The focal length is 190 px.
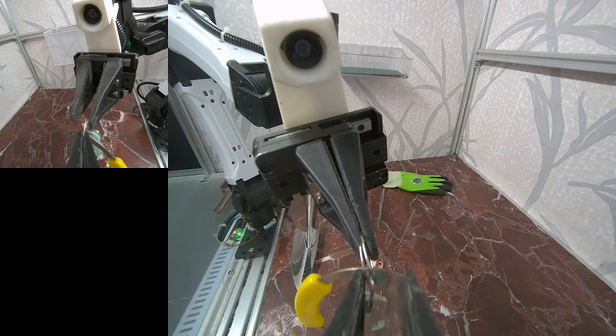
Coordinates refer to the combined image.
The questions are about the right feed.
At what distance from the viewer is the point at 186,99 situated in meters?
0.319

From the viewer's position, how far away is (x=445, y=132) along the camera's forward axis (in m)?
0.900

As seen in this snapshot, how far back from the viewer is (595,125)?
1.526 feet

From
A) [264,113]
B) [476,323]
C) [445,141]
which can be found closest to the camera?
[264,113]

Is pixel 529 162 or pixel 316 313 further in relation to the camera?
pixel 529 162

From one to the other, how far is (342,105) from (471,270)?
0.443 metres

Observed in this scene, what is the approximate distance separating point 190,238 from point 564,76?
1.024 metres

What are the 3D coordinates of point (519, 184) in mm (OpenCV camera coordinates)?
(423, 52, 656)

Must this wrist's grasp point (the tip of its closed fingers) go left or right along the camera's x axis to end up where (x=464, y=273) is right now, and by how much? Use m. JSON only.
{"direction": "right", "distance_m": 0.166}

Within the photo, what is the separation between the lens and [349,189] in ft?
0.380

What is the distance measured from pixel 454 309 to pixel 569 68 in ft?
1.852

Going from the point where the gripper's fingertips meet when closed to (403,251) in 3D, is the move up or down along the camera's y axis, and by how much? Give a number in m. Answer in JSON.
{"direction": "down", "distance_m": 0.140}

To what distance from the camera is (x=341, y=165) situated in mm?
123

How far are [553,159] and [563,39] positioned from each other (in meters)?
0.287

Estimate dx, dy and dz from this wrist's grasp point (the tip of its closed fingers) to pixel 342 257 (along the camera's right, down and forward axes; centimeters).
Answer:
(-11.0, 14.6, 34.2)

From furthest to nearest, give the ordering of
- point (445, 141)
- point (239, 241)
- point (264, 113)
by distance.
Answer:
1. point (445, 141)
2. point (239, 241)
3. point (264, 113)

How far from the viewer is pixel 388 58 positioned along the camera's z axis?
618 mm

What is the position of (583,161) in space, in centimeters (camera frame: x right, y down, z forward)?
(46.8, -1.5, 49.1)

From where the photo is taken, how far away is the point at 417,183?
0.675 meters

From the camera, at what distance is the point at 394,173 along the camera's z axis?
27.95 inches

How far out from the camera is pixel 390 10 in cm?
63.2

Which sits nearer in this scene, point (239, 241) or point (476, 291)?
point (476, 291)

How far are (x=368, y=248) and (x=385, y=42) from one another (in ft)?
2.384

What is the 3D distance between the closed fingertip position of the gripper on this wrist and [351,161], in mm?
67

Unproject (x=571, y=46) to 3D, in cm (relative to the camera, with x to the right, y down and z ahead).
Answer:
(43.8, -27.9, 49.4)

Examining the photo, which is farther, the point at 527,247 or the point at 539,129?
the point at 539,129

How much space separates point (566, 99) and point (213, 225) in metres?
0.978
